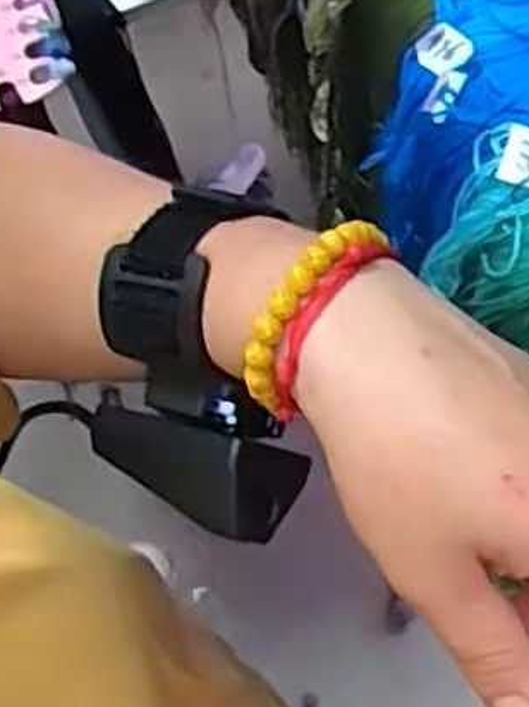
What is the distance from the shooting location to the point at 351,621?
132.3cm

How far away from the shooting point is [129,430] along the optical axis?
32.5 cm

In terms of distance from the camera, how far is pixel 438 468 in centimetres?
24.1

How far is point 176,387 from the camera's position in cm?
30.8

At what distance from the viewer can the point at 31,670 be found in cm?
26.2

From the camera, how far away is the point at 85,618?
278 mm

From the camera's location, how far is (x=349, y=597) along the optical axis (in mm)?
1325

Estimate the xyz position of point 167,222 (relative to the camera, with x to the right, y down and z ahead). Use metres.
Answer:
(-0.027, -0.037, 0.295)

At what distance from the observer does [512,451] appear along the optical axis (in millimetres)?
240

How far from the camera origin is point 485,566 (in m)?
0.253
